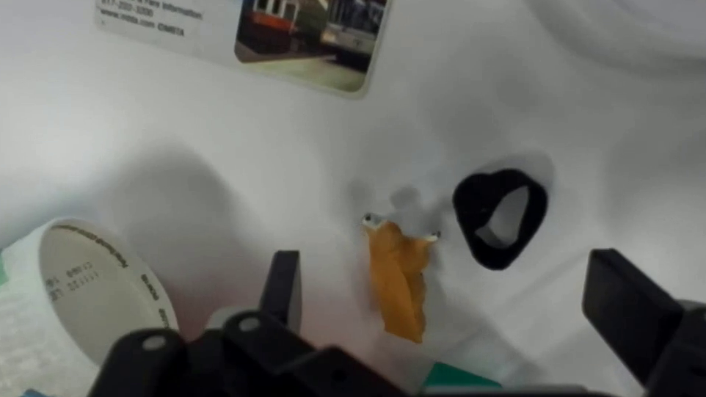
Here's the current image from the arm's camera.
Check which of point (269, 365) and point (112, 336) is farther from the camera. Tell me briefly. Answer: Between point (269, 365) and point (112, 336), the more distant from the lens is point (112, 336).
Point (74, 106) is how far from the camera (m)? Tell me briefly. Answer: Point (74, 106) is at a depth of 0.174 metres.
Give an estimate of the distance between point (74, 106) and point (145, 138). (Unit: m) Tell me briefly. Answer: As the crow flies, point (74, 106) to point (145, 138) is 0.024 metres.
